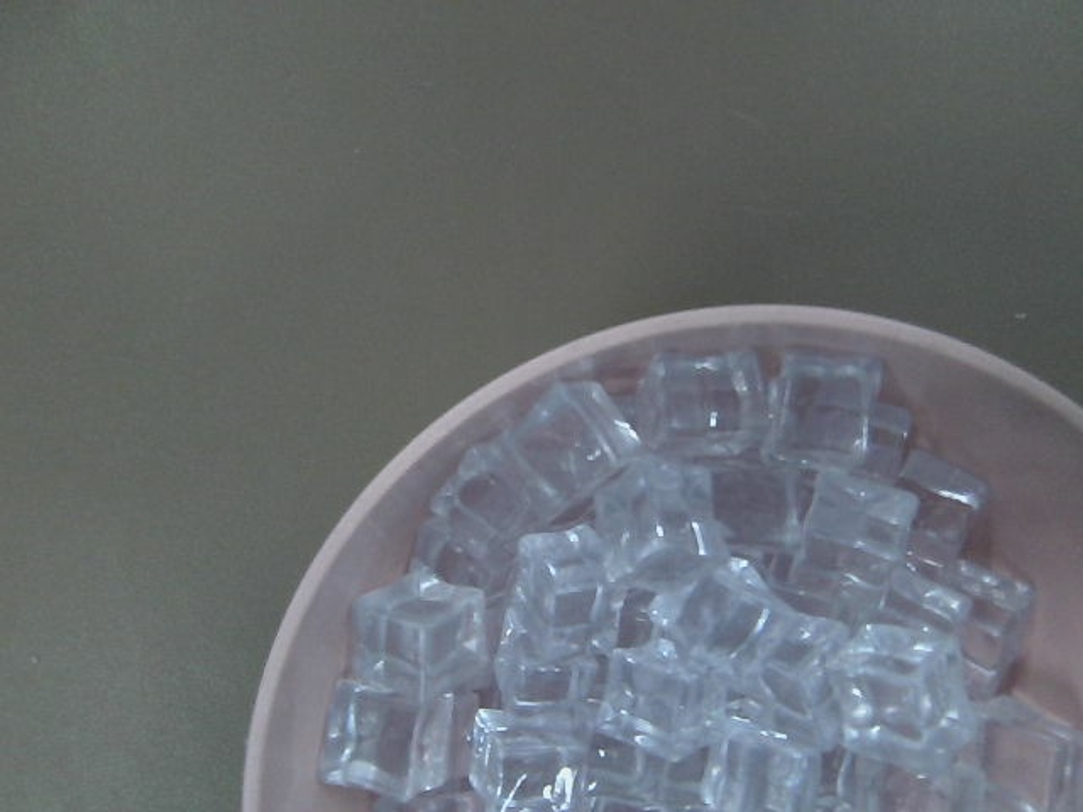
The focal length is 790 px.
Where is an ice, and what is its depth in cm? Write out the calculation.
Position in the image: (390, 745)
Edges: (324, 734), (466, 751)
Size in pixels = √((466 - 324)² + (751 - 734)²) = 143 px
Actual size ≈ 3.5 cm
Distance = focal length × actual size / size in pixels = 790 × 3.5 / 143 = 19.3 cm
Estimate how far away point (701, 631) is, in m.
0.18
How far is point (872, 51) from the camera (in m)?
0.24
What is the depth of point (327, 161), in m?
0.25
